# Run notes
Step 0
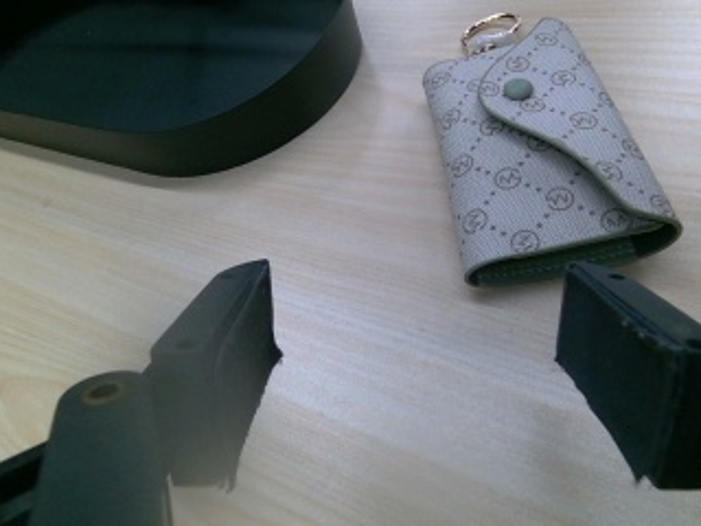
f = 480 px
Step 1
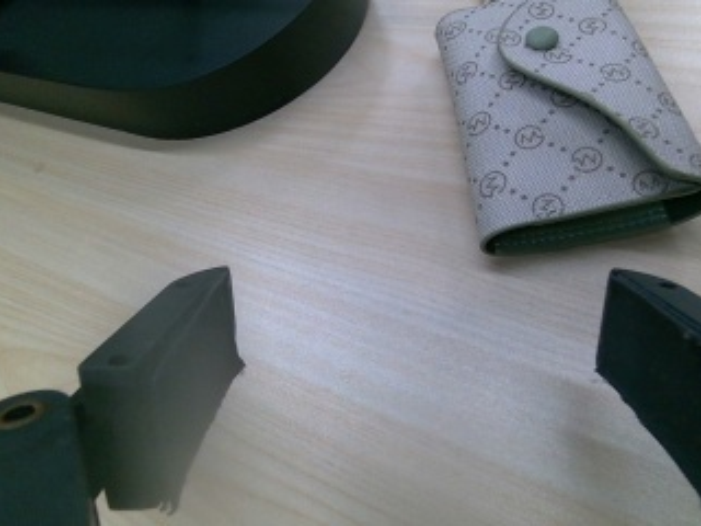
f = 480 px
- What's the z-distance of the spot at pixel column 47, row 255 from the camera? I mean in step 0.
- Looks like 8.9 in.
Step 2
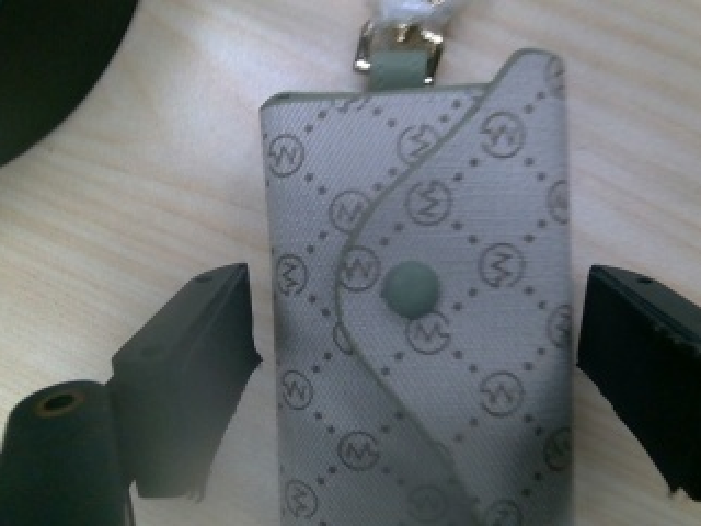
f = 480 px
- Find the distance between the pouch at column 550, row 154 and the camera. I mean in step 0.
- Somewhere near 6.0 in.
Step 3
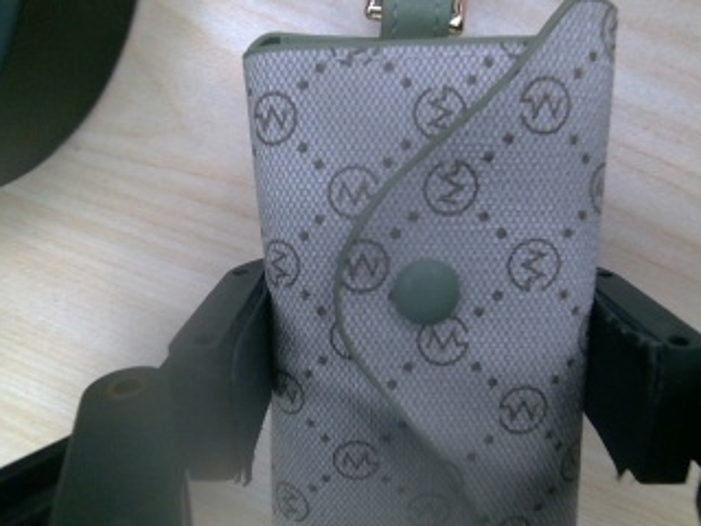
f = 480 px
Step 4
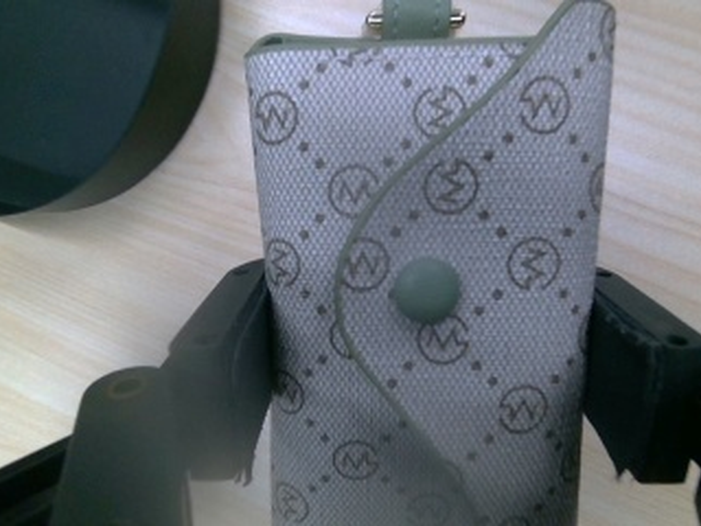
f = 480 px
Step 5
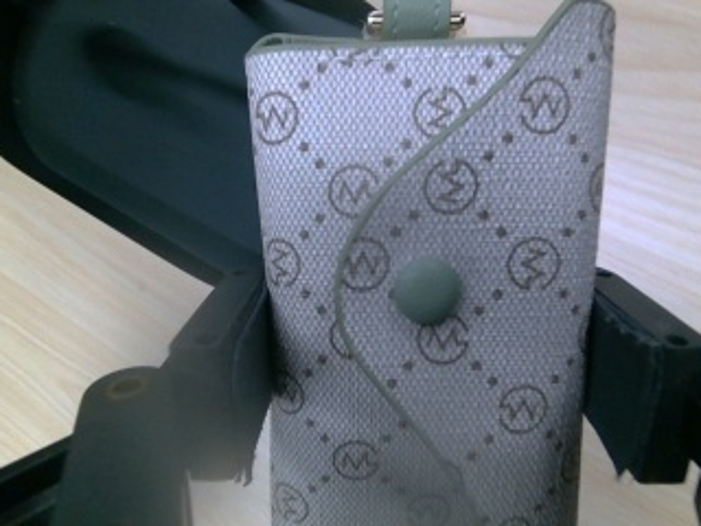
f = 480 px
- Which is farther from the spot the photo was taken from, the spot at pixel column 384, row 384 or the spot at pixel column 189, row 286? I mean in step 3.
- The spot at pixel column 189, row 286 is further.
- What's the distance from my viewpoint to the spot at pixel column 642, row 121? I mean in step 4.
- Estimated at 5.8 in.
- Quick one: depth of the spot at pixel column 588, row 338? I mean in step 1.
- Somewhere near 5.0 in.
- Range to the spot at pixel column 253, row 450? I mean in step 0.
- 5.9 in from the camera.
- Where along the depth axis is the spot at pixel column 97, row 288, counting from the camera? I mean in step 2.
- I'd estimate 4.9 in.
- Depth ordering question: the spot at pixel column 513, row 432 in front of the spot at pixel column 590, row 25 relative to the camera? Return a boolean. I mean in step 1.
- True
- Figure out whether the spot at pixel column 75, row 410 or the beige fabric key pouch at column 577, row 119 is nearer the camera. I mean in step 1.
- It looks like the spot at pixel column 75, row 410 is nearer.
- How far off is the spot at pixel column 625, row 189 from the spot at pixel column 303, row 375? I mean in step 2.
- Straight line: 3.3 in.
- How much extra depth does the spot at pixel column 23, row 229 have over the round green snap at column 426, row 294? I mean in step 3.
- About 2.3 in further away.
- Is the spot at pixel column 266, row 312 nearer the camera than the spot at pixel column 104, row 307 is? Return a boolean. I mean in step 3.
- True
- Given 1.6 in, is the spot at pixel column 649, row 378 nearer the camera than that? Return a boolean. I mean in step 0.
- False
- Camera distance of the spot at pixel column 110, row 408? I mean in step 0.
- Close to 2.4 in.
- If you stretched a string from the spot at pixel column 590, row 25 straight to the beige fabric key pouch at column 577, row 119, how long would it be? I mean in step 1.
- Roughly 1.5 in.
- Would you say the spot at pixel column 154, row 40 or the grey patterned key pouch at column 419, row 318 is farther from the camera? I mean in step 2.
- That would be the spot at pixel column 154, row 40.
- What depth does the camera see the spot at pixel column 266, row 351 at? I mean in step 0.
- I'd estimate 3.9 in.
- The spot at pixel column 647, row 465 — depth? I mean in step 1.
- I'd say 4.3 in.
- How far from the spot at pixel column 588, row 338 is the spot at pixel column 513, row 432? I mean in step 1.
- Straight line: 1.3 in.
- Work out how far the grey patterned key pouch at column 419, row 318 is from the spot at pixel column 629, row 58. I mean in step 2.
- Estimated: 3.1 in.
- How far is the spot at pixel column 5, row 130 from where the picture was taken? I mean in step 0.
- I'd say 11.1 in.
